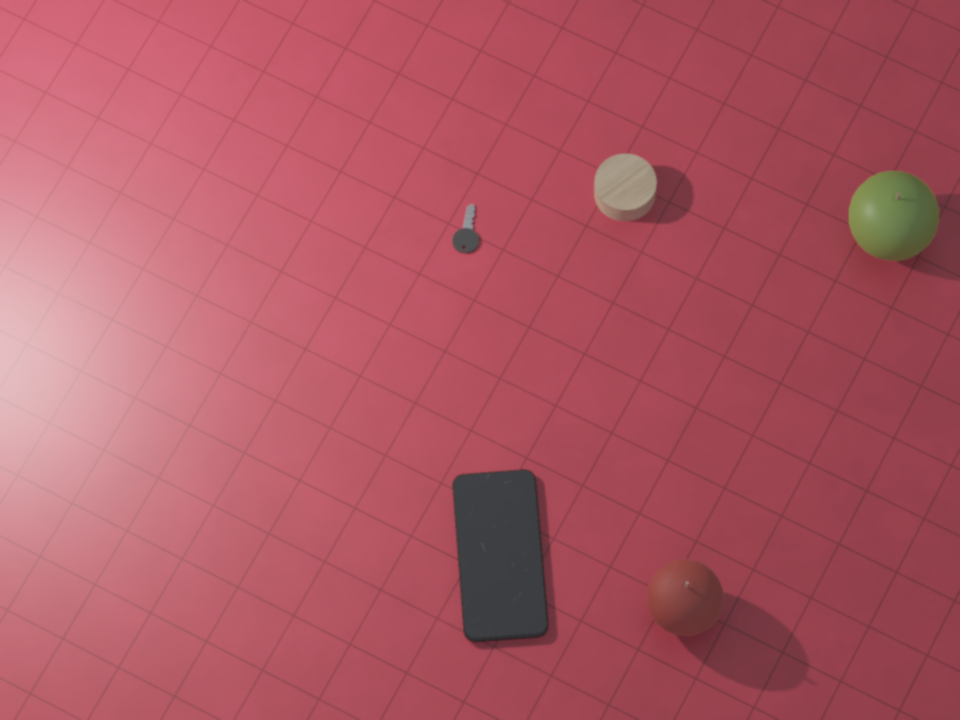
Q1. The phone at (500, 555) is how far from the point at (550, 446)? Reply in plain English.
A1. In the real scene, the point at (550, 446) and the phone at (500, 555) are separated by 0.4 ft, point to point.

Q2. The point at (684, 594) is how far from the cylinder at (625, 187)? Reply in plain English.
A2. In the real scene, the cylinder at (625, 187) and the point at (684, 594) are separated by 1.3 ft, point to point.

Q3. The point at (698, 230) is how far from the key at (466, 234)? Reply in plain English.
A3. In the real scene, the key at (466, 234) and the point at (698, 230) are separated by 0.7 ft, point to point.

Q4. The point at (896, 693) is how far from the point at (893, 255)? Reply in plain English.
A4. In the real scene, the point at (893, 255) and the point at (896, 693) are separated by 1.2 ft, point to point.

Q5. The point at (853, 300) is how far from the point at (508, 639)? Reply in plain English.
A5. In the real scene, the point at (508, 639) and the point at (853, 300) are separated by 1.4 ft, point to point.

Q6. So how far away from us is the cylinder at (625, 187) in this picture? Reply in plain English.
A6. The estimated depth of the cylinder at (625, 187) from the camera is 10.4 ft.

